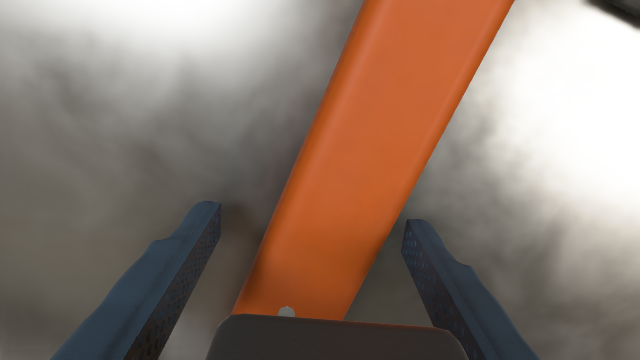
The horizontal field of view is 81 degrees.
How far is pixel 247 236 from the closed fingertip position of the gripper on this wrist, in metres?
0.037

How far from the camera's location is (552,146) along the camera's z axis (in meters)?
0.172

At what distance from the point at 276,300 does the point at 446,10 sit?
12.0 cm

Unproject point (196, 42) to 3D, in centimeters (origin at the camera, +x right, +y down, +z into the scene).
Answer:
(-5.1, -5.7, 15.6)

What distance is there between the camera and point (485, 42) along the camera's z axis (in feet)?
0.395

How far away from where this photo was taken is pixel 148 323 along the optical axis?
9.1 centimetres

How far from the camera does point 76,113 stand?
16.4cm

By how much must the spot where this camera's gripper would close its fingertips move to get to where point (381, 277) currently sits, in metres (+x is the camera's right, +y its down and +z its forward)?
(0.035, 0.029, 0.026)

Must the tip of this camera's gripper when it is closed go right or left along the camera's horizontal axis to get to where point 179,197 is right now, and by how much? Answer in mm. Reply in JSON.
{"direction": "left", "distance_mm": 63}

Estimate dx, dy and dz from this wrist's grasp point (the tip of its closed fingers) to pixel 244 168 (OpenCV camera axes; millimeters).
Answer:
(-32, -26, 6)

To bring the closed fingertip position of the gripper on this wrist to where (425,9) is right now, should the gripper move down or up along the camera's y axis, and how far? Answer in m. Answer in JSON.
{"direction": "up", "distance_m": 0.074}

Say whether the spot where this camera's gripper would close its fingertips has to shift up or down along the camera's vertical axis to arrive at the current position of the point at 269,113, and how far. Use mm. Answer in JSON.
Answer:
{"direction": "up", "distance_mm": 50}

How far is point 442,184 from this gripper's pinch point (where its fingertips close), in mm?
64

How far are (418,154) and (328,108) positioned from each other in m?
0.035

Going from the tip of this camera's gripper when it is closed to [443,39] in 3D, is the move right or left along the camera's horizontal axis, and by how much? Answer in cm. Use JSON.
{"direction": "right", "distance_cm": 4.2}

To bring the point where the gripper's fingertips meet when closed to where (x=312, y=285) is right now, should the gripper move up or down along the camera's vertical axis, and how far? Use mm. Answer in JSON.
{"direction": "down", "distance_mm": 20}

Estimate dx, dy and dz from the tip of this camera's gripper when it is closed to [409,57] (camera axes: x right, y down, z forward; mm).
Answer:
(32, -60, -47)

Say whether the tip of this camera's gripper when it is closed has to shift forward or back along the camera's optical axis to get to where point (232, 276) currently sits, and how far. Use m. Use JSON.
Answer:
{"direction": "forward", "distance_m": 0.024}

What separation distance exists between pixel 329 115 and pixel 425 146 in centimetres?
3.5

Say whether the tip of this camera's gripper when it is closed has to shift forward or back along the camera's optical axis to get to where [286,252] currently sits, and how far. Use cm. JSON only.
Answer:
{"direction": "back", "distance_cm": 2.5}
